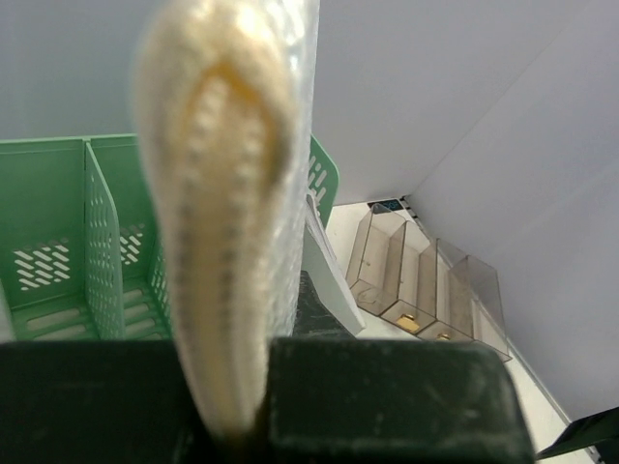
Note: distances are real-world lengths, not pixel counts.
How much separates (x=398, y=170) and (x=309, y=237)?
543 millimetres

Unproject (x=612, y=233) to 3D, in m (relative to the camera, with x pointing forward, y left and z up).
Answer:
(0.675, -0.559, 0.004)

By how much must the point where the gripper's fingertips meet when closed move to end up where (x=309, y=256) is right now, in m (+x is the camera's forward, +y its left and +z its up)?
(0.230, -0.012, -0.004)

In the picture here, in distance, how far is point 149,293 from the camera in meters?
0.533

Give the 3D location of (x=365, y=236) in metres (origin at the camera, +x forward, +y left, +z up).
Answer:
(0.754, -0.125, -0.002)

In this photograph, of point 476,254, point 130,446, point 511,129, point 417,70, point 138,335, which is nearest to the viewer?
point 130,446

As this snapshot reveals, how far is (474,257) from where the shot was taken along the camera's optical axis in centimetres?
83.1

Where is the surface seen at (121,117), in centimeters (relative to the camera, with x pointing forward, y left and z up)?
(42.0, 20.1, 13.2)

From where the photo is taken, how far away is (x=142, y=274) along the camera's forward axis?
0.528m

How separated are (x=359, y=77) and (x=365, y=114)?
8.5 cm

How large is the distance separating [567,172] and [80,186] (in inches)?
31.59

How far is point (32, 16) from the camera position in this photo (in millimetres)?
308

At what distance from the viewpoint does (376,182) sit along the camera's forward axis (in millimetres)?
850

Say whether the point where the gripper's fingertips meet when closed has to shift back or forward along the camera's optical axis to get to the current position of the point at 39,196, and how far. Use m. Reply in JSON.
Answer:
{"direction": "forward", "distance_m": 0.164}

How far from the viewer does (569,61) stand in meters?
0.686

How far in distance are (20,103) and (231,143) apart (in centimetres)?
41.9

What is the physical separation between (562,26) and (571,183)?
0.284m

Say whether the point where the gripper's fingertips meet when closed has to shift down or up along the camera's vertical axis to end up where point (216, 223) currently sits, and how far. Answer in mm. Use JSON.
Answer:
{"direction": "up", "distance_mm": 18}

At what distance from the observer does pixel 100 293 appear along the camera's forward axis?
0.402 metres

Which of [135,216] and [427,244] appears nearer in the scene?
[135,216]

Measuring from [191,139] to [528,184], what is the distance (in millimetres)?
873

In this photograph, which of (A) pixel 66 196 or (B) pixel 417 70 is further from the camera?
(B) pixel 417 70

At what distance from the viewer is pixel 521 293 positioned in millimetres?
814

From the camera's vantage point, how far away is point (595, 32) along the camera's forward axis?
0.653 metres

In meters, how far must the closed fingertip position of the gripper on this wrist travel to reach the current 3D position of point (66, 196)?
0.279

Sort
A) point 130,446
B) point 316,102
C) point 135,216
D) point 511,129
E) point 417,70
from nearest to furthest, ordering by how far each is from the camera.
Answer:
point 130,446 → point 135,216 → point 316,102 → point 417,70 → point 511,129

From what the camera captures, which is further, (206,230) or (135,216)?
(135,216)
